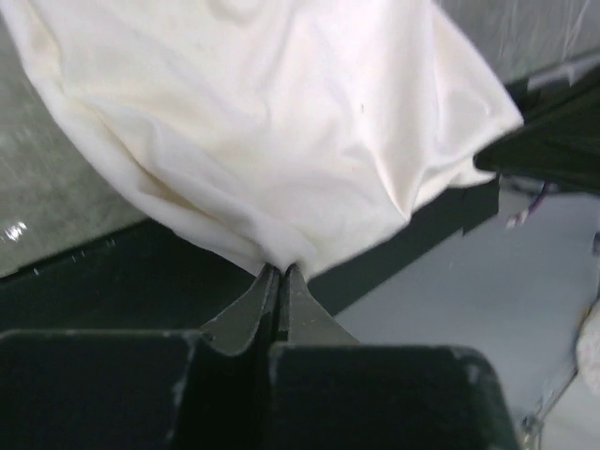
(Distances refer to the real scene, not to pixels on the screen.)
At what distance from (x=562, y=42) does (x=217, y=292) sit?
0.470m

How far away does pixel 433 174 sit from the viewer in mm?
207

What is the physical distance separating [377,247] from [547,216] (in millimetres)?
328

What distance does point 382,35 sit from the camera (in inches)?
8.77

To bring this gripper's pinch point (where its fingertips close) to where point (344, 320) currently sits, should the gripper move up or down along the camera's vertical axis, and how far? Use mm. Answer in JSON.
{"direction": "down", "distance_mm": 55}

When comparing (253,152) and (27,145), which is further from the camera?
(253,152)

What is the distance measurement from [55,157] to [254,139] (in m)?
0.093

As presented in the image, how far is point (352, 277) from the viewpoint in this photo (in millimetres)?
282

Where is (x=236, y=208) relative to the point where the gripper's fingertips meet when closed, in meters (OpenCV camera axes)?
(-0.022, -0.026, 0.016)

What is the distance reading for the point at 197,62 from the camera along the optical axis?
178 millimetres

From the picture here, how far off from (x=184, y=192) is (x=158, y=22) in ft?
0.258

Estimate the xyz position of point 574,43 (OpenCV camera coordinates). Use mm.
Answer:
(325, -217, 428)

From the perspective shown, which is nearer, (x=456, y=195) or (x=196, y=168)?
(x=196, y=168)

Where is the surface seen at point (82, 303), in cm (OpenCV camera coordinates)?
(-10.6, 3.7, 17.8)

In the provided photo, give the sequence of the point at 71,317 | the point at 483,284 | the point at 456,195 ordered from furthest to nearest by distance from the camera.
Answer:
1. the point at 483,284
2. the point at 456,195
3. the point at 71,317

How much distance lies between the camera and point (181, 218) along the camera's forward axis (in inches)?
6.60

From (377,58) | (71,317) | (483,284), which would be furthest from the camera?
(483,284)

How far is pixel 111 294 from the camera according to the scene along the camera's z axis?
0.608 ft

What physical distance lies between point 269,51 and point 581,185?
181mm

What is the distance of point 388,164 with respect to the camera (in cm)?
21.5

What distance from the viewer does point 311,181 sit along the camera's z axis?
21.0cm

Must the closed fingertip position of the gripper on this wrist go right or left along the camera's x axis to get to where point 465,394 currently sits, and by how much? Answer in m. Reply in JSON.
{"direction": "right", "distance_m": 0.020}

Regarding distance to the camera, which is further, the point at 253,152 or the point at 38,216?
the point at 253,152

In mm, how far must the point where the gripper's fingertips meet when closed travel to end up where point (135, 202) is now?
76

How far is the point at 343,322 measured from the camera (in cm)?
28.9

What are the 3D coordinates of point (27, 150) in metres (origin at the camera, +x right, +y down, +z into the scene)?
(-0.117, -0.033, 0.157)

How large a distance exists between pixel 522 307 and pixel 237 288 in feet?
1.406
